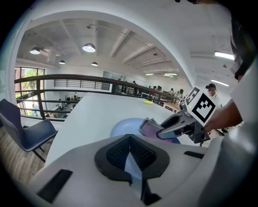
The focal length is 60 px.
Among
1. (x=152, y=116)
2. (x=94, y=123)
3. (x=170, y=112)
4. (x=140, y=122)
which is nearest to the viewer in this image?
(x=94, y=123)

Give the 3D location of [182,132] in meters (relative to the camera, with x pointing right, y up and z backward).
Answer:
(0.158, -0.082, -0.134)

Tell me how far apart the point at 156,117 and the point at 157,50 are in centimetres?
421.7

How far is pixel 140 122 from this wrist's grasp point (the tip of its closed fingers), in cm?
17.7

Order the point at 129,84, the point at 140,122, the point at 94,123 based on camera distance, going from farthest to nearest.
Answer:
the point at 129,84 → the point at 140,122 → the point at 94,123

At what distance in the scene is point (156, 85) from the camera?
6.006 metres

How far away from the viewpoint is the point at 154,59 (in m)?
3.974

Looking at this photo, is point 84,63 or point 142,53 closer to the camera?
point 142,53

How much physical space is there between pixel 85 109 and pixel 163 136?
1.341 feet

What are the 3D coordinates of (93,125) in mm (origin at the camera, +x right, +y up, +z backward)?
(-146, -89, -220)

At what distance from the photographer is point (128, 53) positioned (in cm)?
434.7

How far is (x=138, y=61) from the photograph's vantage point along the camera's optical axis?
507.0 centimetres

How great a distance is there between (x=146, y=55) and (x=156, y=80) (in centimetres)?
291.8

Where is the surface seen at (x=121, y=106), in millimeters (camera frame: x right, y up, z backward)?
(-61, -18, -517)

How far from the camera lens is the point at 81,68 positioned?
451.2 centimetres

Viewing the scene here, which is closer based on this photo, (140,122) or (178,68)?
(140,122)

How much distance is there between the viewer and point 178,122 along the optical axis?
0.150 m

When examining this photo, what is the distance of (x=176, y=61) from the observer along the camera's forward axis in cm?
145.1

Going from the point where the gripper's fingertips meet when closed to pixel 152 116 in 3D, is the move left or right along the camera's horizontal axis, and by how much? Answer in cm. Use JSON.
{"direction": "right", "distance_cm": 16.8}

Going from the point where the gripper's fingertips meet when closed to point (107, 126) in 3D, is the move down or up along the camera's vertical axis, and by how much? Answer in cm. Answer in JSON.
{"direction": "down", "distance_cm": 4.2}

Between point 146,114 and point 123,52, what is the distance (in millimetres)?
5913

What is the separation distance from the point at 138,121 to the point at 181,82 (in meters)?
6.618

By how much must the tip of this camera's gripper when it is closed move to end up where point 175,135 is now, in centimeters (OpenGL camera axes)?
(13.5, -4.4, -3.8)

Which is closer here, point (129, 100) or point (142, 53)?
point (129, 100)

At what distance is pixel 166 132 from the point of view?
6.41 inches

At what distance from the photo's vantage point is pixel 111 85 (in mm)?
6268

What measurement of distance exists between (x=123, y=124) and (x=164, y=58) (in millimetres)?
4757
